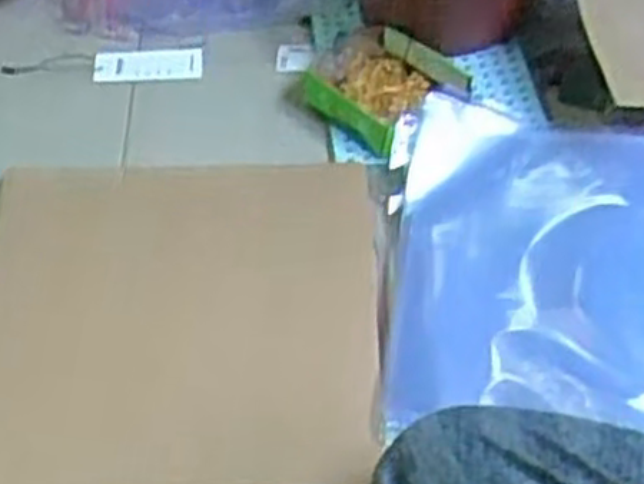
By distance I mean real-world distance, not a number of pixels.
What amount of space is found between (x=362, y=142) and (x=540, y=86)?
143 mm

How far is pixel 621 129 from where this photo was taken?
76.3 centimetres

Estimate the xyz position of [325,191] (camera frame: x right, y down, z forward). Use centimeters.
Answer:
(0.2, -3.5, 74.0)

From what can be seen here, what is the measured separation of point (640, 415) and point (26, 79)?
1.769 feet

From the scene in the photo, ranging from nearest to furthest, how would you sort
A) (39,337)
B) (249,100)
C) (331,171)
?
1. (39,337)
2. (331,171)
3. (249,100)

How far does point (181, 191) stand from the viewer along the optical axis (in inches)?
28.67

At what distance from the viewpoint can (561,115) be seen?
780 mm

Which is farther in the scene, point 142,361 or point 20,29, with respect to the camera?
point 20,29

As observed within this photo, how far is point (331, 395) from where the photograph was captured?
0.69m

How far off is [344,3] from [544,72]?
0.18 m

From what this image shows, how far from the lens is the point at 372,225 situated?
0.73 m

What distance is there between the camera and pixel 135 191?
2.368ft

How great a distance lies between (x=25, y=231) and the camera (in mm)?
689

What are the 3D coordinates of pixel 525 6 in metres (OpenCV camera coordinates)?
(0.157, -0.181, 0.814)

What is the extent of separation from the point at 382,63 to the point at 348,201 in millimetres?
152

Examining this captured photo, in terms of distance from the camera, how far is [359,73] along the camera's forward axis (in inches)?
32.70

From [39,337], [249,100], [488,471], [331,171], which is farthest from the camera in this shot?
[249,100]

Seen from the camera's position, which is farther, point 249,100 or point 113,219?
point 249,100

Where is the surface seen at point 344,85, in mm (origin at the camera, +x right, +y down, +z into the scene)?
(17, -122, 826)

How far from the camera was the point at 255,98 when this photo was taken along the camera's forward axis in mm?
846

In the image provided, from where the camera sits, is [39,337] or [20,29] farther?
[20,29]

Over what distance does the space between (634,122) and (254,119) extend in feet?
0.94

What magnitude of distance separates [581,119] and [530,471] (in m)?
0.37
